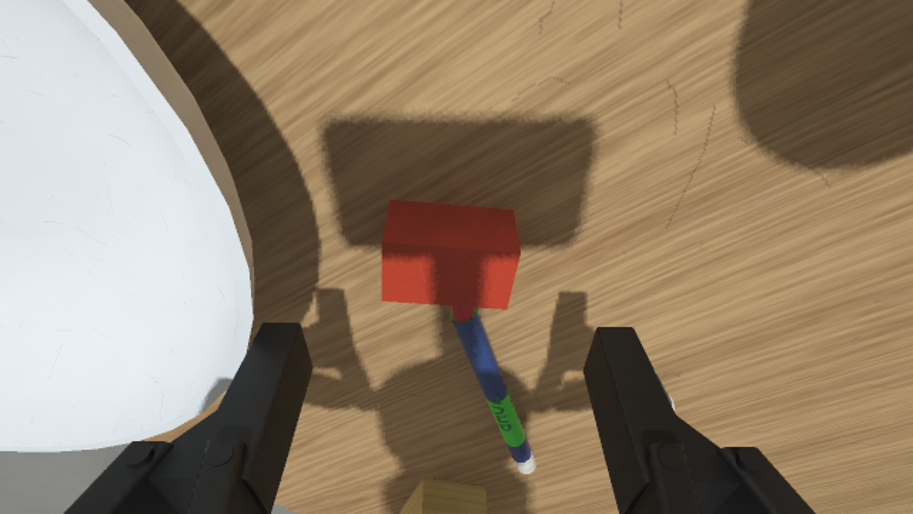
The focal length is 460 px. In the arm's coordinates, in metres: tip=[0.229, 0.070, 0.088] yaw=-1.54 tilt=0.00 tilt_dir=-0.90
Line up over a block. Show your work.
Block: at (448, 254)
Going straight down, the gripper lands at: (449, 296)
Gap right in the image ≈ -0.001 m
Gap up in the image ≈ 0.016 m
Image right, in the arm's axes = (cos(yaw), sin(yaw)) = (cos(-1.54), sin(-1.54)) = (0.031, -1.000)
Image up, in the arm's axes = (-sin(yaw), cos(yaw)) = (1.000, 0.031)
Move = gap right · image right + gap up · image up = -0.001 · (0.031, -1.000) + 0.016 · (1.000, 0.031) = (0.016, 0.001) m
New position = tip + move = (0.229, 0.070) + (0.016, 0.001) = (0.245, 0.071) m
Distance to move = √(0.016² + 0.001²) = 0.016 m
Lined up already (within 0.02 m)? 0.016 < 0.02, so yes
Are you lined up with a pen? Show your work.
Pen: at (492, 384)
Going straight down, the gripper lands at: (449, 296)
Gap right in the image ≈ 0.017 m
Gap up in the image ≈ -0.059 m
Image right, in the arm's axes = (cos(yaw), sin(yaw)) = (cos(-1.54), sin(-1.54)) = (0.031, -1.000)
Image up, in the arm's axes = (-sin(yaw), cos(yaw)) = (1.000, 0.031)
Move = gap right · image right + gap up · image up = 0.017 · (0.031, -1.000) + (-0.059) · (1.000, 0.031) = (-0.058, -0.019) m
New position = tip + move = (0.229, 0.070) + (-0.058, -0.019) = (0.171, 0.051) m
Distance to move = √((-0.058)² + (-0.019)²) = 0.061 m
Lined up (within 0.02 m)? 0.061 ≥ 0.02, so no
